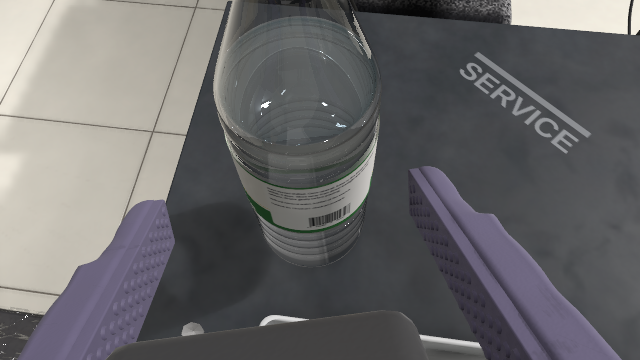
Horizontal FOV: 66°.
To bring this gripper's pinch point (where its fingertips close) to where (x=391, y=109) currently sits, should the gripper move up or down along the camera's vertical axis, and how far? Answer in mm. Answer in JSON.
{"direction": "up", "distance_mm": 58}

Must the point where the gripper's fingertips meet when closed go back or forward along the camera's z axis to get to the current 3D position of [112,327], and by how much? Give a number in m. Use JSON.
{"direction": "back", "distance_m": 0.058}

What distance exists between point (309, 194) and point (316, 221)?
0.096 feet

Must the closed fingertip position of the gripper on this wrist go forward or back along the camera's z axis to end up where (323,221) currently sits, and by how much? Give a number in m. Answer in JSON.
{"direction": "forward", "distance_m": 0.057}

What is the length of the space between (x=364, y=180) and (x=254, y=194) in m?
0.05

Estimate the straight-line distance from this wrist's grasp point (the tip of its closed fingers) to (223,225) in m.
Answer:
0.15

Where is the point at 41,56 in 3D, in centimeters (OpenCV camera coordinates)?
(-72.5, -32.1, 128.7)

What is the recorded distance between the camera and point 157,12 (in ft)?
4.42

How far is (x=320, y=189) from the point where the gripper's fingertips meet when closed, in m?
0.03

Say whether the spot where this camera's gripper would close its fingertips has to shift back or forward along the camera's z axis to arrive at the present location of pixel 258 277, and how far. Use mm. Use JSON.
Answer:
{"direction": "forward", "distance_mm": 123}

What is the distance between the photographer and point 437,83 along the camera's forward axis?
0.35 m

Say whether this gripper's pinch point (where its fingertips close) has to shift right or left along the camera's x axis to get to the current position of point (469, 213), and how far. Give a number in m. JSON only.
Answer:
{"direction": "right", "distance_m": 0.050}

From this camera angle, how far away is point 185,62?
1.27 metres

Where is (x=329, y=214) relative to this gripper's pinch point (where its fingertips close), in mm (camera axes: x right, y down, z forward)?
(14, 7, 52)

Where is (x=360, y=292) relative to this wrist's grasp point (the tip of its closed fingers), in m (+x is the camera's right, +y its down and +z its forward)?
(0.034, 0.056, 0.117)

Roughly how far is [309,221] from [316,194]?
0.03m

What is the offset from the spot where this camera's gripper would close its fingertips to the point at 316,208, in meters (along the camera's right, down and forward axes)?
(0.009, 0.003, 0.042)

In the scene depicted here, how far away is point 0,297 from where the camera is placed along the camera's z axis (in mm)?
1002

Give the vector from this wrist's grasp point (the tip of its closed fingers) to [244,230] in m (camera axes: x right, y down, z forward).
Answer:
(-0.036, 0.022, 0.136)

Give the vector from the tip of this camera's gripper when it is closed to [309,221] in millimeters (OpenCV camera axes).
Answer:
(5, 10, 54)
